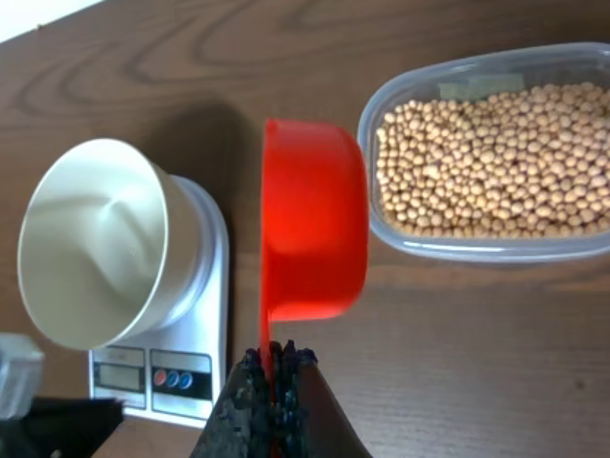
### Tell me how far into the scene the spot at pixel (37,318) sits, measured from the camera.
14.6 inches.

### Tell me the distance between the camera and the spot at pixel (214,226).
16.1 inches.

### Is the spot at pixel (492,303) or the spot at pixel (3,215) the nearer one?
The spot at pixel (492,303).

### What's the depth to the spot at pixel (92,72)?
21.2 inches.

